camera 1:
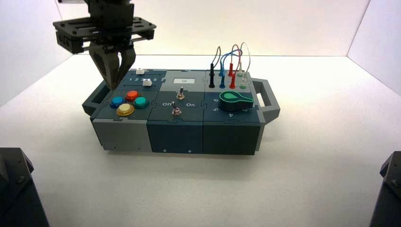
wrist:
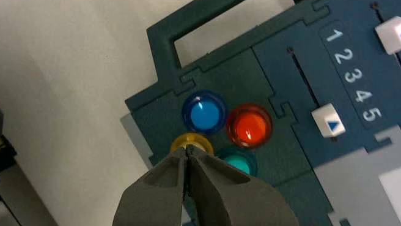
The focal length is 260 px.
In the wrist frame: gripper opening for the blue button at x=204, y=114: 3 cm
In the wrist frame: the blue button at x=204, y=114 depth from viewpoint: 19 cm
